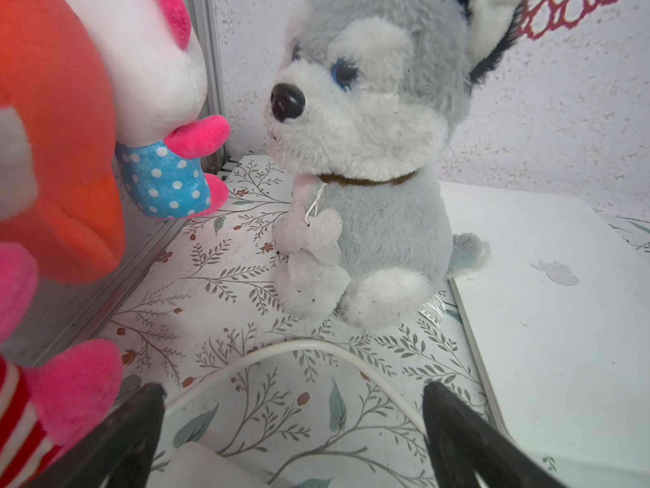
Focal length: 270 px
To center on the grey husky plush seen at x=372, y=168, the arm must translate right.
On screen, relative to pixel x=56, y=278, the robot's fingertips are lower.
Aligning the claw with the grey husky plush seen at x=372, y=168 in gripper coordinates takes 4 cm to the right and 5 cm up.
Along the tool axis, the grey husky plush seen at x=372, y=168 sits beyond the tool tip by 9 cm.
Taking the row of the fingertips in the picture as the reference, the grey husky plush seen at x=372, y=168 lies above it.
